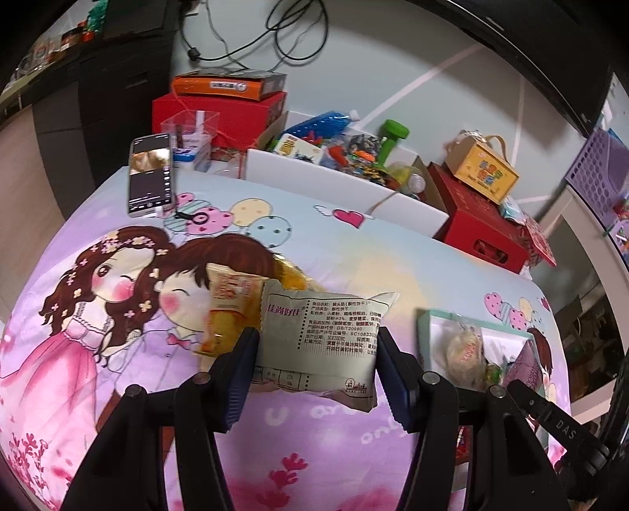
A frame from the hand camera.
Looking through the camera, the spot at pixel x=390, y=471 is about 6.9 in away.
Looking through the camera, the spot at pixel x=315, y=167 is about 15.7 in away.
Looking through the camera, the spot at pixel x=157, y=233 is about 10.7 in away.
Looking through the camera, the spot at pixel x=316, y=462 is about 6.8 in away.
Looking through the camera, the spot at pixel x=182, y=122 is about 16.0 in away.
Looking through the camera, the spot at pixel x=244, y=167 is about 16.4 in away.
